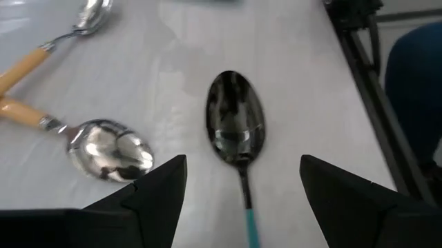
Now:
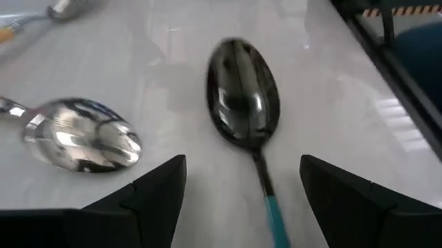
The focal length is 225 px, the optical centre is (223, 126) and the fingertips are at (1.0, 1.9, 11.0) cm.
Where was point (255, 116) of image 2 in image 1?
[242, 144]
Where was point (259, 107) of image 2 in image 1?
[245, 138]
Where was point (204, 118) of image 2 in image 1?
[203, 136]
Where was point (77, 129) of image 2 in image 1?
[102, 142]
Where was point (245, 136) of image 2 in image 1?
[232, 158]
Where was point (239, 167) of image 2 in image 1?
[227, 181]
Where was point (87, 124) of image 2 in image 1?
[109, 138]
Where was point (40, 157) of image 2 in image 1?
[78, 166]
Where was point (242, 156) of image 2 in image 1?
[230, 171]
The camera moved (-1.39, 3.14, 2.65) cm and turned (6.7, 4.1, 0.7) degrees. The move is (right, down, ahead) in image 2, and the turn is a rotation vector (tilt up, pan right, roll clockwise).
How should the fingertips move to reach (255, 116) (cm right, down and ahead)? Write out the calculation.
Match in image 1: (242, 144)
Lens distortion: small
Corrected for the turn = (242, 144) rotated by (-6.7, -4.1, -0.7) degrees = (226, 171)
Disparity in y = 171 - 116 = 55 px
Pixels from centre = 171 - 126 = 45 px
Depth = (focal length * move down - pixels from centre * move ahead) / disparity = (225 * 3.14 - 45 * 2.65) / 55 = (706.5 - 119.25) / 55 = 587.25 / 55 = 10.7 cm
Right of the camera = (x - centre x) * depth / focal length = (255 - 223) * 10.7 / 225 = 1.5 cm
Down from the camera = (y - centre y) * depth / focal length = (116 - 126) * 10.7 / 225 = -0.5 cm
From the fingertips = (right, down, depth) - fingertips = (1.5, -0.5, 10.7) - (1.0, 1.9, 11.0) = (0.5, -2.4, -0.3) cm
Between the fingers? no
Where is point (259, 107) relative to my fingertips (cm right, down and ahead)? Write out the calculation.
Match in image 1: (245, 138)
Lens distortion: small
Corrected for the turn = (245, 138) rotated by (-6.7, -4.1, -0.7) degrees = (229, 164)
Disparity in y = 164 - 107 = 57 px
Pixels from centre = 164 - 126 = 38 px
Depth = (focal length * move down - pixels from centre * move ahead) / disparity = (225 * 3.14 - 38 * 2.65) / 57 = (706.5 - 100.7) / 57 = 605.8 / 57 = 10.6 cm
Right of the camera = (x - centre x) * depth / focal length = (259 - 223) * 10.6 / 225 = 1.7 cm
Down from the camera = (y - centre y) * depth / focal length = (107 - 126) * 10.6 / 225 = -0.9 cm
From the fingertips = (right, down, depth) - fingertips = (1.7, -0.9, 10.6) - (1.0, 1.9, 11.0) = (0.7, -2.8, -0.4) cm
Between the fingers? no
